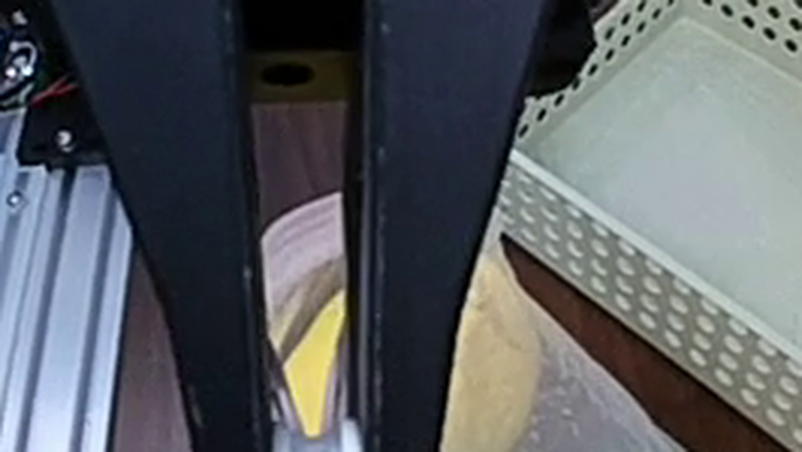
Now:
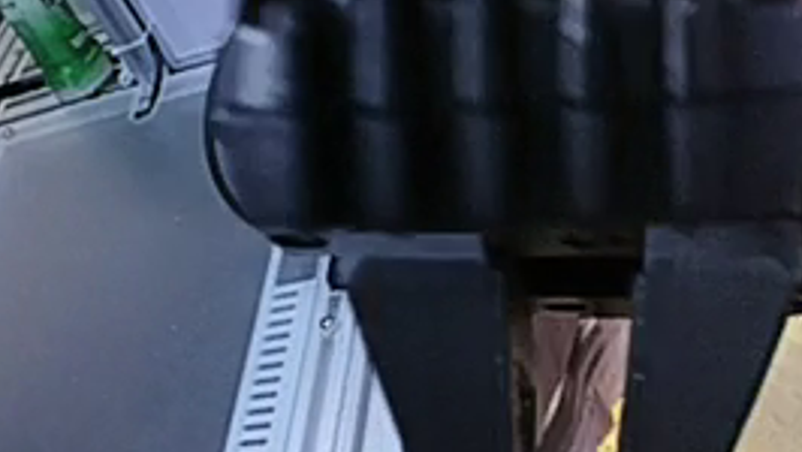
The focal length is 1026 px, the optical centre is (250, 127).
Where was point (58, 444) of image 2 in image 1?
out of view
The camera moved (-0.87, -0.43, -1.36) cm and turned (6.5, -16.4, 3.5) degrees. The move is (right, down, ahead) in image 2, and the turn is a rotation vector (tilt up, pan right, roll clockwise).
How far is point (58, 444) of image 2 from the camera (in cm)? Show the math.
Match in image 1: out of view, so can't triangulate
Depth ≈ 64.0 cm
